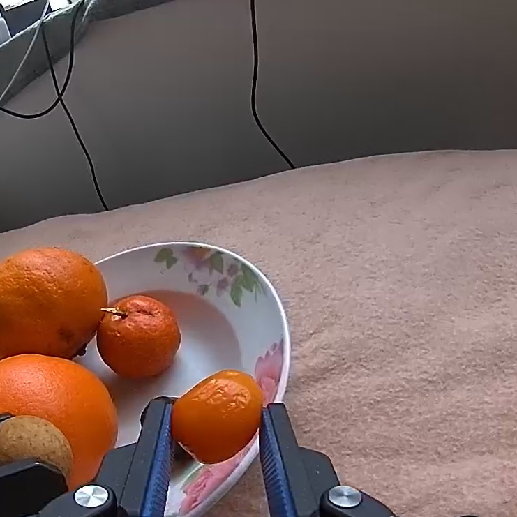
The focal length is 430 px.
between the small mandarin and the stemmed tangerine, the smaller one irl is the small mandarin.
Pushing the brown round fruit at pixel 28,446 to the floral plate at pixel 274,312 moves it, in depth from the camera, farther
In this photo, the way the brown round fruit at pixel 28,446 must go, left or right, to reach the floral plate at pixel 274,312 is right.
